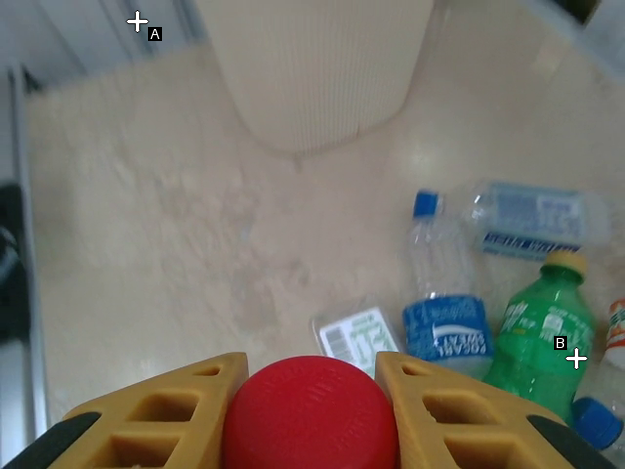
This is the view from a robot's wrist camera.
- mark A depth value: 57 centimetres
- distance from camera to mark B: 27 centimetres
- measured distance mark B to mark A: 67 centimetres
